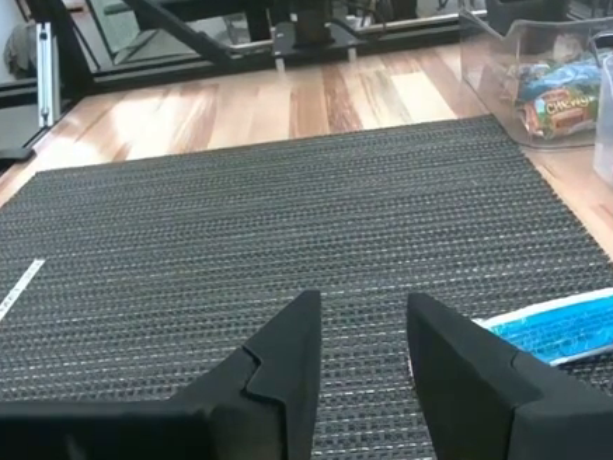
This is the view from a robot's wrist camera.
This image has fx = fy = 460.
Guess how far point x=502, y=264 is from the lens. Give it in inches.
Roughly 11.1 inches.
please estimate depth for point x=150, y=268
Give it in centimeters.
That's 33.5 centimeters.
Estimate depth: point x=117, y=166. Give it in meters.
Roughly 0.492 meters from the viewpoint.
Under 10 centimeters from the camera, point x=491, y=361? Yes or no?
yes
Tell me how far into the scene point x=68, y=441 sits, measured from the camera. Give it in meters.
Roughly 0.037 meters.
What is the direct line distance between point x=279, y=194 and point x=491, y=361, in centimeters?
That's roughly 33.0 centimeters.
